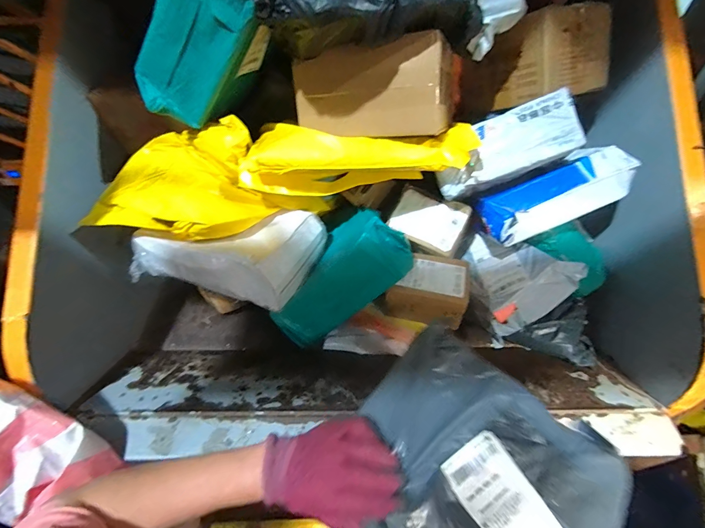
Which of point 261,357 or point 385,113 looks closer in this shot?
point 385,113

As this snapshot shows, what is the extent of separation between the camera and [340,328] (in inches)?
28.72

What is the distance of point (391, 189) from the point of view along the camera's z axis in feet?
2.400

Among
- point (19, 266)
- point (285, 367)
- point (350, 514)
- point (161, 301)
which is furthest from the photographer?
point (161, 301)

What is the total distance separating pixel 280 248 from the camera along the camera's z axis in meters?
0.543

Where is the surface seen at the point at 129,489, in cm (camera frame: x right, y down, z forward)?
(-22.5, 22.8, 34.5)

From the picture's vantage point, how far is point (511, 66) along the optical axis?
590 mm

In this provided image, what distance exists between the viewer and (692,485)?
0.492 meters

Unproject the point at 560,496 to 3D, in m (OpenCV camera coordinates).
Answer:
(0.216, 0.241, 0.355)

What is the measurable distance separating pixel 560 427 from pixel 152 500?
0.451 meters

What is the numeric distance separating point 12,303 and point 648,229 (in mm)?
1017

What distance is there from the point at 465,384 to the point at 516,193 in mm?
351

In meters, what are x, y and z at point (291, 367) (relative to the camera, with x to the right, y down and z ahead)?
(-0.117, 0.199, 0.657)

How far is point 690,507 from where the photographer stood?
476 mm

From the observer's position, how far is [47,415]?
466mm

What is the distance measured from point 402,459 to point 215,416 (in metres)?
0.345

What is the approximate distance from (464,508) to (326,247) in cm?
44.5

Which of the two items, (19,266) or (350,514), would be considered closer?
(350,514)

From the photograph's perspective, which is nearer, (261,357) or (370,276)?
(370,276)

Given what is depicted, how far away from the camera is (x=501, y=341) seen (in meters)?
0.642

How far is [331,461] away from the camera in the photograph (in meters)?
0.309

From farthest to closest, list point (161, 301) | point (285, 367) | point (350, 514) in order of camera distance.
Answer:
point (161, 301) > point (285, 367) > point (350, 514)

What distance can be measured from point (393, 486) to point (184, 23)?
0.586 meters
